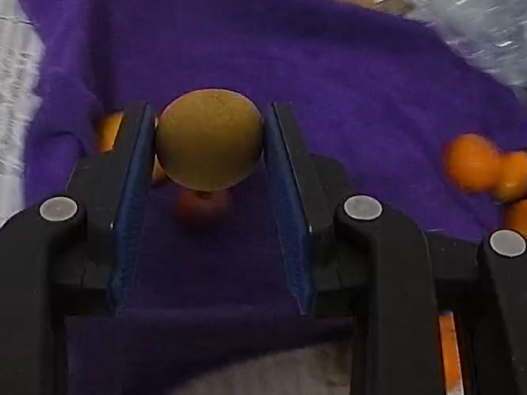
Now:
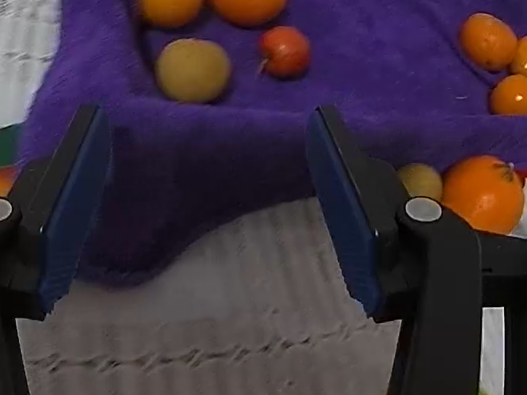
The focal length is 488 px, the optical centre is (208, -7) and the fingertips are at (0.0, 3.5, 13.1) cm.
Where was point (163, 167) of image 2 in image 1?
[119, 354]
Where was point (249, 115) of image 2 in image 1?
[200, 315]
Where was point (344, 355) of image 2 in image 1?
out of view
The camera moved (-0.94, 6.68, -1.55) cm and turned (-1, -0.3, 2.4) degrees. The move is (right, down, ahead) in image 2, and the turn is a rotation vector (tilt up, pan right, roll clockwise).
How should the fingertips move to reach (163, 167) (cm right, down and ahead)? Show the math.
In image 1: (119, 354)
Lens distortion: too large to triangulate
Depth ~ 14.0 cm
Right of the camera ~ -1.3 cm
Down from the camera ~ 5.3 cm
Offset = (right, down, depth) - fingertips = (-1.3, 5.3, 14.0) - (0.0, 3.5, 13.1) = (-1.3, 1.8, 0.9) cm
If I closed now, would that point be between the fingertips? no
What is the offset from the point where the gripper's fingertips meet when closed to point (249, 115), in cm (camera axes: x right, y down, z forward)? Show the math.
In image 1: (200, 315)
Lens distortion: too large to triangulate
Depth ~ 15.5 cm
Right of the camera = (x - centre x) * depth / focal length = (249 - 208) * 15.5 / 488 = 1.3 cm
Down from the camera = (y - centre y) * depth / focal length = (115 - (-7)) * 15.5 / 488 = 3.9 cm
Offset = (right, down, depth) - fingertips = (1.3, 3.9, 15.5) - (0.0, 3.5, 13.1) = (1.3, 0.4, 2.4) cm
If I closed now, would that point be between the fingertips? no
